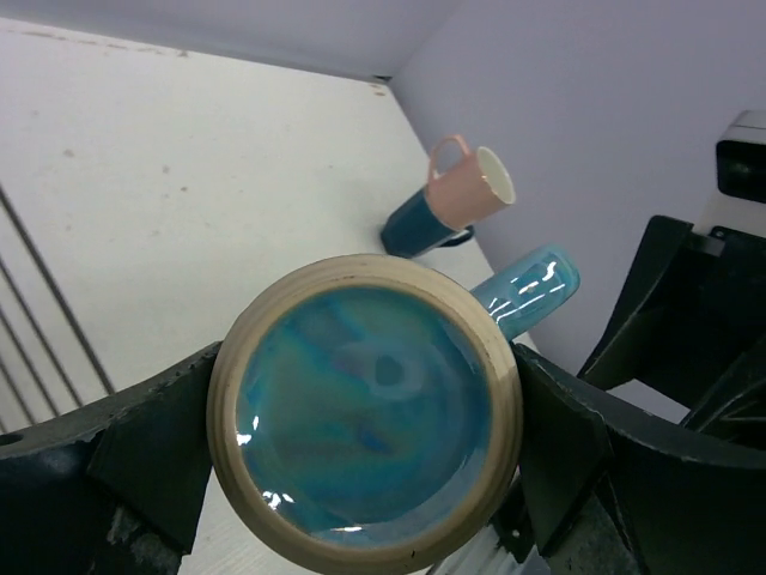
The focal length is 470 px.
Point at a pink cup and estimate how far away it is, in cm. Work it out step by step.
Position in the image: (474, 188)
Endpoints: (425, 197), (500, 160)
Span in the image = sqrt((500 - 425)**2 + (197 - 160)**2) = 84 px
Real span ~ 11.3 cm
Depth = focal length * real span / span in the image = 470 * 11.3 / 84 = 63.2 cm
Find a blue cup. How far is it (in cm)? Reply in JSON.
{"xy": [413, 230], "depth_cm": 65.4}
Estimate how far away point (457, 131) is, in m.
0.940
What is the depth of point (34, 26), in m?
0.479
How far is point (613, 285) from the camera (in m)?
0.826
